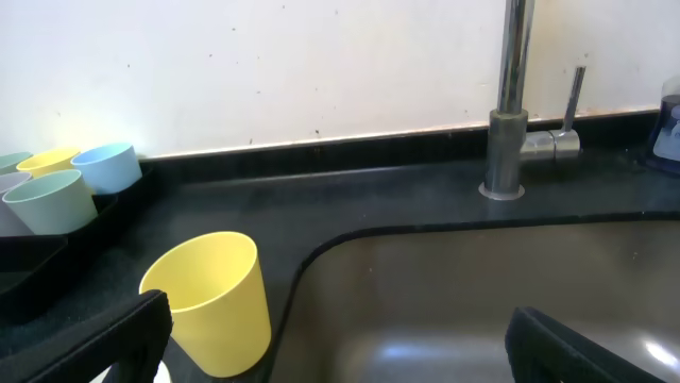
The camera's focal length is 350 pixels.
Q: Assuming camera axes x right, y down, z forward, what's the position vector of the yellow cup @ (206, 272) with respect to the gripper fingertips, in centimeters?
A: (-10.2, 2.6, 17.1)
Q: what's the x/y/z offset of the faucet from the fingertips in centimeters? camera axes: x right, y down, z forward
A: (19.0, -8.5, 27.3)
